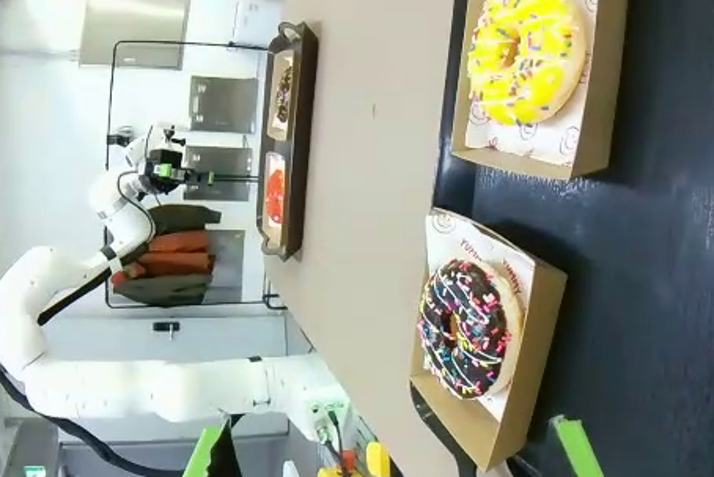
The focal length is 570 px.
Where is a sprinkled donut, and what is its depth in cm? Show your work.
Location: (469, 307)
Endpoints: (460, 397), (476, 264)
Size in pixels = √((476 - 460)² + (397 - 264)²) = 134 px
Physical size ≈ 9.1 cm
Distance from the camera = focal length × physical size / size in pixels = 570 × 9.1 / 134 = 38.7 cm
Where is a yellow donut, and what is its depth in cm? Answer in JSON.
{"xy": [529, 44], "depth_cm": 30.0}
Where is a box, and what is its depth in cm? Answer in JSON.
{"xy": [568, 145], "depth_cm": 30.3}
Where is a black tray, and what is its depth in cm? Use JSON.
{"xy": [672, 241], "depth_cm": 25.5}
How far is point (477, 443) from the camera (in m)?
0.37
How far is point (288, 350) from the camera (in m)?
4.48
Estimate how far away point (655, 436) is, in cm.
26.3
